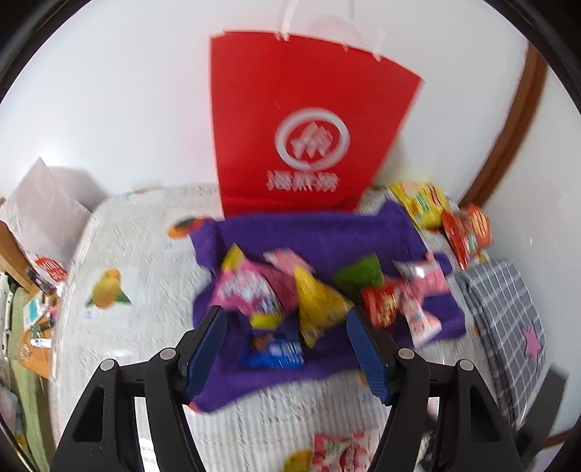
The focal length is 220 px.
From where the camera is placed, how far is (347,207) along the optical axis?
0.352 meters

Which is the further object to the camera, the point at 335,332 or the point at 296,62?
the point at 335,332

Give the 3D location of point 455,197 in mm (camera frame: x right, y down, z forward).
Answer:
(531, -170, 533)

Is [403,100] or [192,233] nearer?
[403,100]

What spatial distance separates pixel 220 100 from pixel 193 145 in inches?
7.28

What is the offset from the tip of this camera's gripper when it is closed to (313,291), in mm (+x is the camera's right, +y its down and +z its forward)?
(27, 3, 83)

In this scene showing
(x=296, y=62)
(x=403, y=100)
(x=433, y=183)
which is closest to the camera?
(x=296, y=62)

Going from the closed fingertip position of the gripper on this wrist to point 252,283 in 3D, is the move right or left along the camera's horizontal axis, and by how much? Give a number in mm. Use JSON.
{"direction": "left", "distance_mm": 31}

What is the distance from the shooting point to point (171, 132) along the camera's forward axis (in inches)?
11.86

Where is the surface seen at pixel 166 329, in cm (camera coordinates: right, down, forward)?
(-14.3, 9.3, 22.7)

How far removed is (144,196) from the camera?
362 mm

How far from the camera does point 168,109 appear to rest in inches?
10.48

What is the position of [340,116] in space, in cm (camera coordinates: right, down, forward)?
(6.0, -14.9, 20.7)

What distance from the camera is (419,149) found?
39.3 cm

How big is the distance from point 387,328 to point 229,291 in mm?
187

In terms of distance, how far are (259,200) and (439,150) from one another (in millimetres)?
438

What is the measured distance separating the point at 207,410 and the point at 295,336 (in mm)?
127

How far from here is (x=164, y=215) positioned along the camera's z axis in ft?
1.116

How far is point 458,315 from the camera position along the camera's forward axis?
238 mm

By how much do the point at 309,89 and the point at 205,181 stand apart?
28.4 cm

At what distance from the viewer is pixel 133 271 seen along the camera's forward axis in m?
0.265

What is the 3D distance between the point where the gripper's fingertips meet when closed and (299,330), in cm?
12.5

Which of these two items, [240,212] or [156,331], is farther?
[240,212]

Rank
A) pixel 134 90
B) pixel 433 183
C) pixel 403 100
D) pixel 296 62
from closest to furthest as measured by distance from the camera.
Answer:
1. pixel 296 62
2. pixel 403 100
3. pixel 134 90
4. pixel 433 183

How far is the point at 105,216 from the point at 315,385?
45.2cm

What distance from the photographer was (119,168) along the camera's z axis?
32.1 centimetres

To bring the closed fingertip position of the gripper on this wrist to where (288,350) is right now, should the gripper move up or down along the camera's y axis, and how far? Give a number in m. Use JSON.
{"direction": "down", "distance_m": 0.061}
